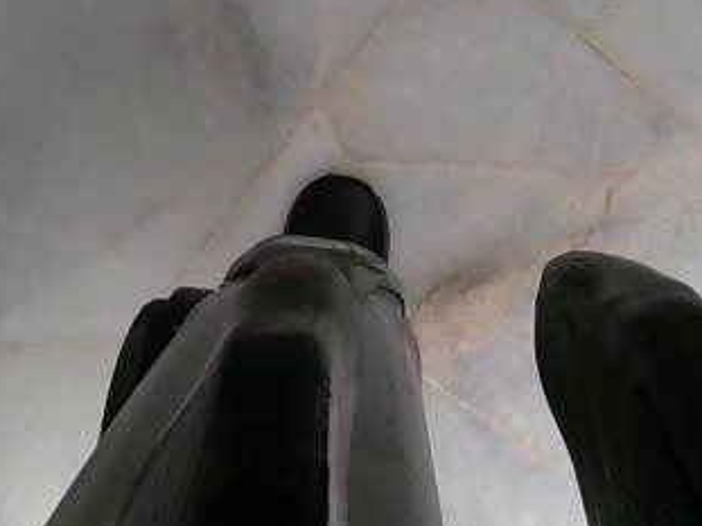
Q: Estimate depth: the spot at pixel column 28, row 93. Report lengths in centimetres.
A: 62.3 cm
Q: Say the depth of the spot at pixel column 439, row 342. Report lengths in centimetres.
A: 62.3 cm
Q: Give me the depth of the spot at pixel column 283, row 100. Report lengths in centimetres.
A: 61.4 cm
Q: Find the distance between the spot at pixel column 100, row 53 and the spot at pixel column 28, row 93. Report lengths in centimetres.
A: 5.8 cm
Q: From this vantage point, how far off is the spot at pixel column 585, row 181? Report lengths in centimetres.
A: 61.0 cm
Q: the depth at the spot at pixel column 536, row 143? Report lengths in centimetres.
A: 60.9 cm
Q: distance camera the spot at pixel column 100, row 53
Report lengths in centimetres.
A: 61.7 cm
